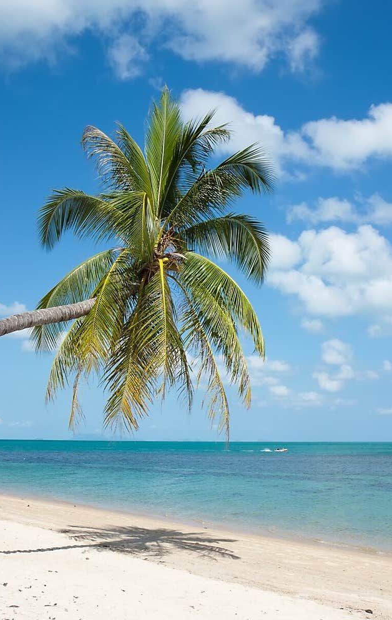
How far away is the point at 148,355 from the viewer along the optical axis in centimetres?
963

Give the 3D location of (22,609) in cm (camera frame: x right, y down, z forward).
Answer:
(-174, 300, 581)

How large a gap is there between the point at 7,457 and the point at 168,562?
207ft

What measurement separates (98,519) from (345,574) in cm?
833

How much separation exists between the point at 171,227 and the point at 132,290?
1398mm

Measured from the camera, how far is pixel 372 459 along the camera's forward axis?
73.3 metres

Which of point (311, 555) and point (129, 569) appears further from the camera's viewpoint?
point (311, 555)

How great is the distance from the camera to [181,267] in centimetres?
961

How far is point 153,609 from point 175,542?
21.5 ft

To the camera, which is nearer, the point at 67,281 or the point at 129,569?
the point at 129,569

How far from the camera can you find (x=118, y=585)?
7.41m

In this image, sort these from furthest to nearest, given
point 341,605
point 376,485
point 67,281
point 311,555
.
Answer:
point 376,485 > point 311,555 > point 67,281 > point 341,605

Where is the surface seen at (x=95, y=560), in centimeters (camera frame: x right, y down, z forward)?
(-158, 393, 908)

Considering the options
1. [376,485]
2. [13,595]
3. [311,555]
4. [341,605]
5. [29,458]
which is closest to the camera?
[13,595]

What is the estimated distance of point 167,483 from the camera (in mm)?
32565

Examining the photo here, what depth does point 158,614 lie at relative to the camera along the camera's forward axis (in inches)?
247

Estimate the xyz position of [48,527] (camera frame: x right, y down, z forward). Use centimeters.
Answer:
(-343, 506, 1348)

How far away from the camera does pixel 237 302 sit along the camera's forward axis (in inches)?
373

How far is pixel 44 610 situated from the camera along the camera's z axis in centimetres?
585

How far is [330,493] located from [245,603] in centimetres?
2133

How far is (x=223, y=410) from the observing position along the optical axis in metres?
9.26

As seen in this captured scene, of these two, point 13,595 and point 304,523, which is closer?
point 13,595

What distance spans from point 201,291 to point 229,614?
4698 mm
